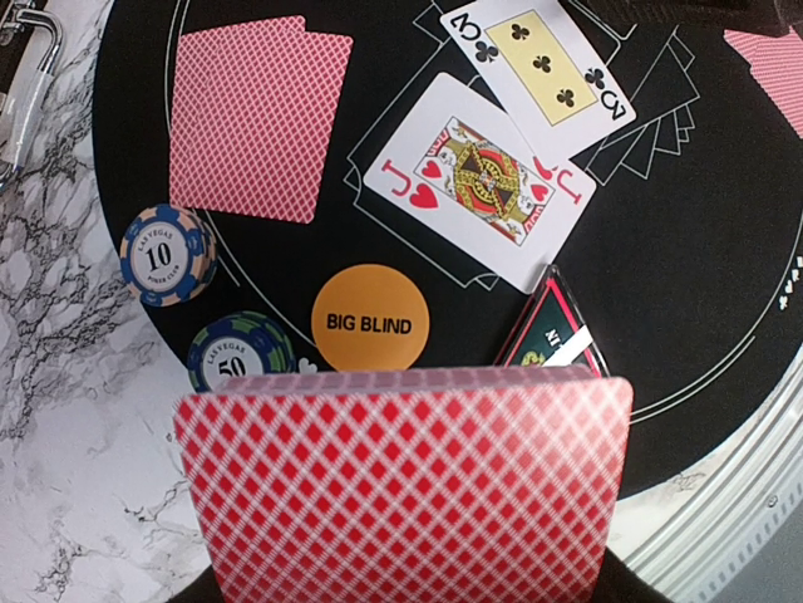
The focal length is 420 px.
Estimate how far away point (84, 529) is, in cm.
18.2
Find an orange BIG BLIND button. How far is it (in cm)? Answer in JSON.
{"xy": [369, 313], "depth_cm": 17.4}
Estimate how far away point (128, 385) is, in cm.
17.5
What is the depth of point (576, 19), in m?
0.168
